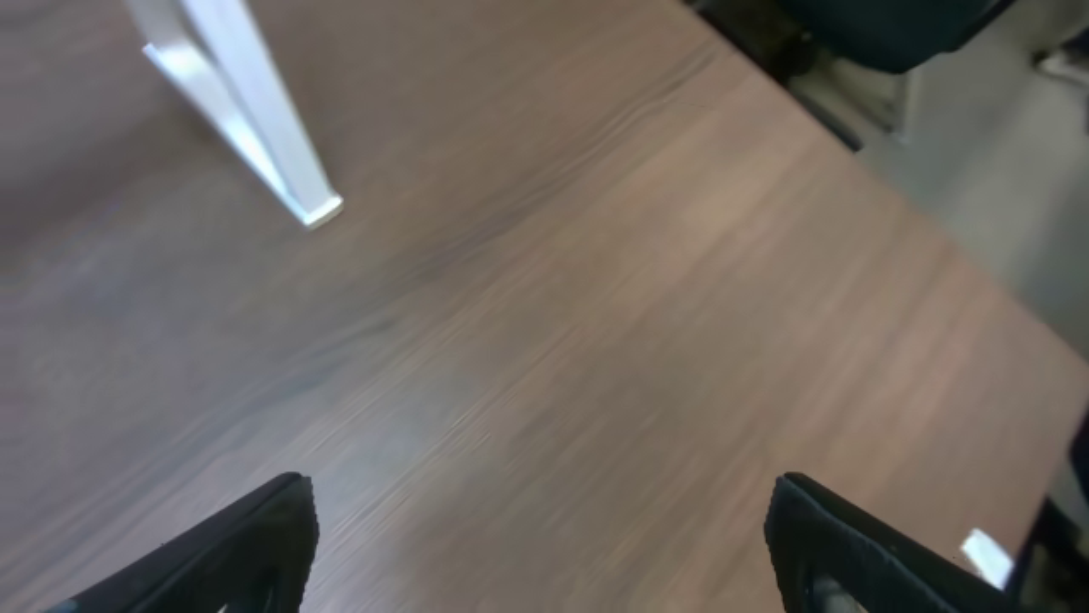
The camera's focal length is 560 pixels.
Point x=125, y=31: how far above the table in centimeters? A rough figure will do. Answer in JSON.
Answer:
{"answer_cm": 0}
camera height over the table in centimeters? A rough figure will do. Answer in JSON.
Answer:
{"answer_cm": 33}
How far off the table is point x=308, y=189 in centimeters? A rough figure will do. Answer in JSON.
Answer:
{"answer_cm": 3}
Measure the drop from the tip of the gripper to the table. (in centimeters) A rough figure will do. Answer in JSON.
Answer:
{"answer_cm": 23}
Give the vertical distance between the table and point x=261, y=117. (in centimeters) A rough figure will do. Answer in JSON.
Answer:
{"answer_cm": 9}
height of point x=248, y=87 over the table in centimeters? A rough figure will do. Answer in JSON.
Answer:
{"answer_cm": 10}
